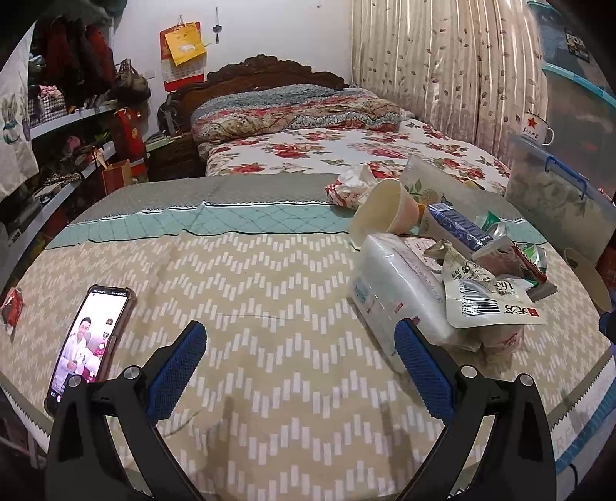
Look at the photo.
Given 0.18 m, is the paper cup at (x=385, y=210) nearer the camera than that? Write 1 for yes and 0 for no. 0
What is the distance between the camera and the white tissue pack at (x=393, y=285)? Relative to the camera, the white tissue pack at (x=393, y=285) sits at a depth of 0.14 m.
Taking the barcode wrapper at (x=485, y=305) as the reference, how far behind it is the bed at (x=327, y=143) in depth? Taking the barcode wrapper at (x=485, y=305) as the reference, the bed at (x=327, y=143) is farther away by 0.88 m.
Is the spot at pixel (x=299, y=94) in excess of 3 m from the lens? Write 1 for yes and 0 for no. 0
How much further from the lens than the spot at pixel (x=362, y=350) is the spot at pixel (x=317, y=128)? The distance from the camera to the spot at pixel (x=317, y=128) minus the distance to the spot at pixel (x=362, y=350) comes out to 1.09 m.
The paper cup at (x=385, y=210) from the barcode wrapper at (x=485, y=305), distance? A string stretched from the paper cup at (x=385, y=210) to the barcode wrapper at (x=485, y=305) would measure 0.15 m.
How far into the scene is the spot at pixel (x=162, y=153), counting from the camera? The distance from the camera to the spot at pixel (x=162, y=153) is 1.40 m.
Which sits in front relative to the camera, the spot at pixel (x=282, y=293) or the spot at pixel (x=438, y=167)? In this photo, of the spot at pixel (x=282, y=293) and the spot at pixel (x=438, y=167), the one closer to the camera is the spot at pixel (x=282, y=293).
